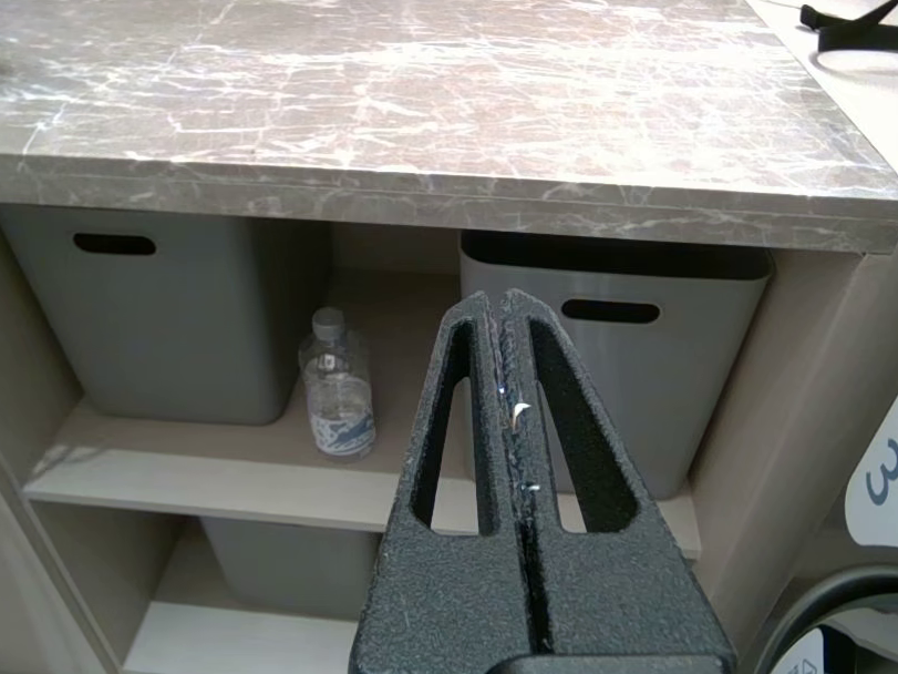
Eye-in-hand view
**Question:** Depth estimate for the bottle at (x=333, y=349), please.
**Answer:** about 70.3 centimetres

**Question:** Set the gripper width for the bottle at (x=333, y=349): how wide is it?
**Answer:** about 6.6 centimetres

